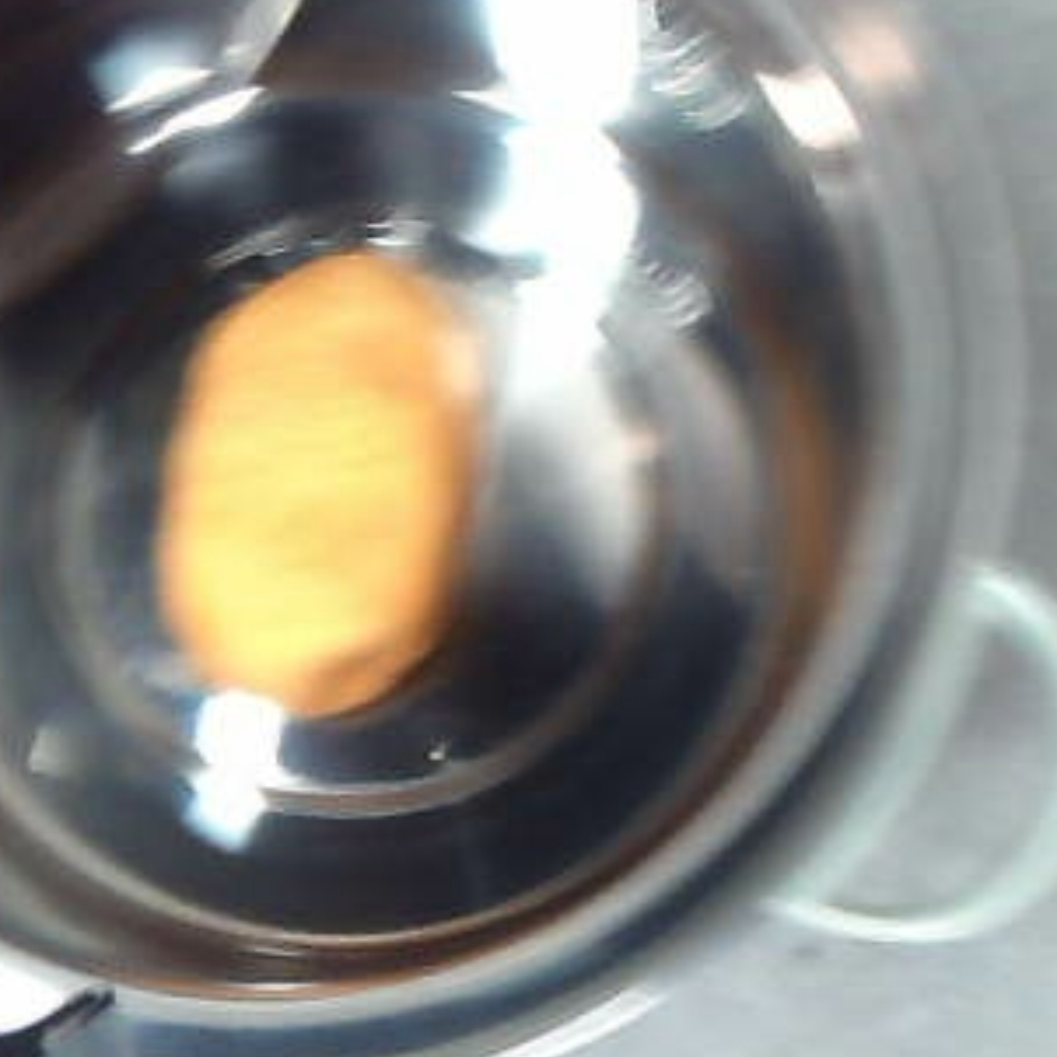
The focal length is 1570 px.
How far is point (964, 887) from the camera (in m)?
0.398
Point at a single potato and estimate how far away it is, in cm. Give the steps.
Location: (330, 474)
Edge pixels: (278, 700), (360, 253)
Size in pixels = sqrt((360 - 278)^2 + (700 - 253)^2) = 454 px
Physical size: about 8.8 cm
Depth = focal length * physical size / size in pixels = 1570 * 8.8 / 454 = 30.4 cm
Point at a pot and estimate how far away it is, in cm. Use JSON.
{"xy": [939, 316], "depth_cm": 27.7}
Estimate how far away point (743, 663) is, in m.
0.324
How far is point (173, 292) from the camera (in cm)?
34.7
